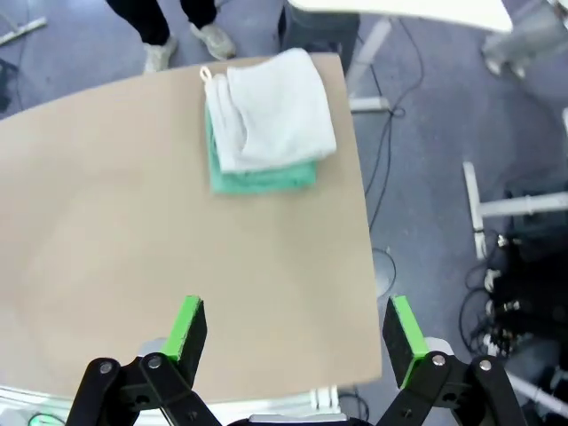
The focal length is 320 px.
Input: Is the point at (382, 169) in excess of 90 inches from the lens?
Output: No
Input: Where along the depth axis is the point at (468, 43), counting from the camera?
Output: The depth is 152.1 centimetres.
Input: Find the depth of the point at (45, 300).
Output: Maybe 47.7 centimetres.
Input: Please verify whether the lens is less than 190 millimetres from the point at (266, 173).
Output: No
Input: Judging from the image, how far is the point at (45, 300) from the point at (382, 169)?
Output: About 138.4 centimetres apart.
